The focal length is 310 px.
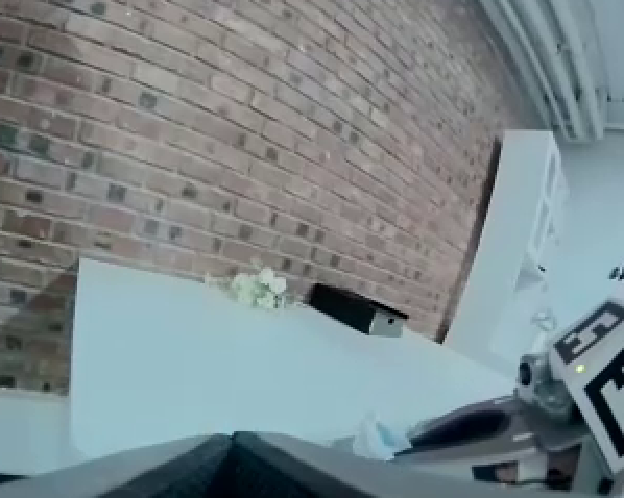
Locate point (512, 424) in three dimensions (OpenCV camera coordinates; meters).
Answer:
(0.141, 0.112, 0.186)

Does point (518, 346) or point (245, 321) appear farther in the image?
point (518, 346)

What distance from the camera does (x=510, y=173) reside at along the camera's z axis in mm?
1764

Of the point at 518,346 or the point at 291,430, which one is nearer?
the point at 291,430

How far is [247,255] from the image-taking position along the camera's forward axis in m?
0.899

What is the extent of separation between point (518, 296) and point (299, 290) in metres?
1.688

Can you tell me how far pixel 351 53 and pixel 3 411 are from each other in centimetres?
149.7

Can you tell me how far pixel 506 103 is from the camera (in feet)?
6.351

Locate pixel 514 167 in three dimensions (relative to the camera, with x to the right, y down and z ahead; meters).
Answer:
(1.174, -0.475, 1.753)

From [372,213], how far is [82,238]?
97.1 centimetres

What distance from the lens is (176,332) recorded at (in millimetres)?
418

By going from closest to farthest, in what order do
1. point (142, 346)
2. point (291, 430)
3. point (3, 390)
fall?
point (291, 430), point (142, 346), point (3, 390)

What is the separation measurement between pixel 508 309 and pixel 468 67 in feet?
4.141

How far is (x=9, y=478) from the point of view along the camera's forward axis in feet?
1.567

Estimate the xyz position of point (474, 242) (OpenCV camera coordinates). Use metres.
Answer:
(0.976, -0.049, 1.884)

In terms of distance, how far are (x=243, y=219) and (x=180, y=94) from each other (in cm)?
36.9

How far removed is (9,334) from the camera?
0.508 meters

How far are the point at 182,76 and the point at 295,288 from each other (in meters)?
0.711

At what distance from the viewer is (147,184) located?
2.242 feet

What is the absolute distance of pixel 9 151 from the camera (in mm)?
467

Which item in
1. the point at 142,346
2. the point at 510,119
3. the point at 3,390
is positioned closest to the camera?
the point at 142,346

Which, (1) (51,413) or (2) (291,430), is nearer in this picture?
(2) (291,430)

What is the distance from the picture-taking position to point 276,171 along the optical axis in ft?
2.988
